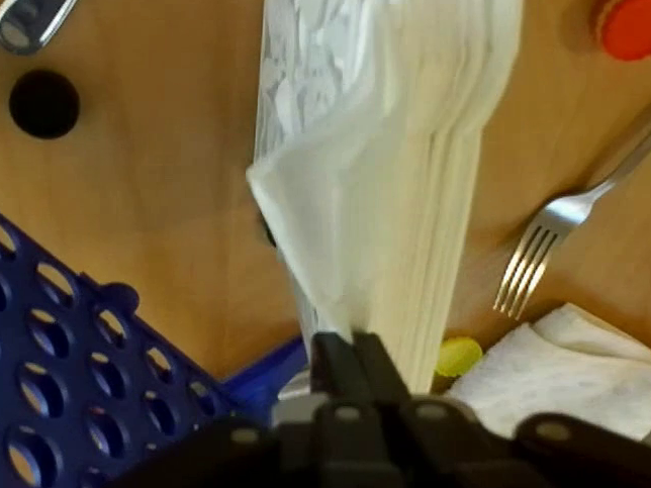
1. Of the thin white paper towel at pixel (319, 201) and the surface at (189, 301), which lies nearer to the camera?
The thin white paper towel at pixel (319, 201).
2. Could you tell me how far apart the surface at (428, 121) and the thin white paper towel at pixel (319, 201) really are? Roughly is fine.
3 cm.
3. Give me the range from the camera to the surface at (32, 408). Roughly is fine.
25 cm.
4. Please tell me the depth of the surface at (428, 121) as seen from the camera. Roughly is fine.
18 cm.
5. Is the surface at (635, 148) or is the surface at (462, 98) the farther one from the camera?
The surface at (635, 148).
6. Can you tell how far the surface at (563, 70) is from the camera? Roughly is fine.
37 cm.
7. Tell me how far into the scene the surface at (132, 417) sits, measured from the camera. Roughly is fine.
30 cm.
